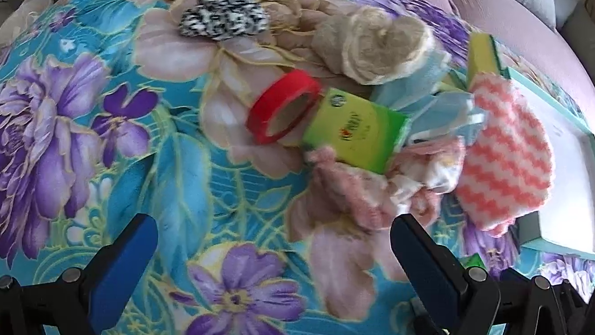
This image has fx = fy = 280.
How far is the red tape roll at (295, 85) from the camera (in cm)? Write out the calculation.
Actual span ≈ 5.5 cm
Edges: (254, 139), (308, 74)
Span in pixels = √((308 − 254)² + (139 − 74)²) = 85 px
Distance from the camera = focal length × actual span / span in pixels = 280 × 5.5 / 85 = 18.1 cm
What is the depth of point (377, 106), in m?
0.173
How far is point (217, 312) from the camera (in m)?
0.136
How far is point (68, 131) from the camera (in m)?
0.182
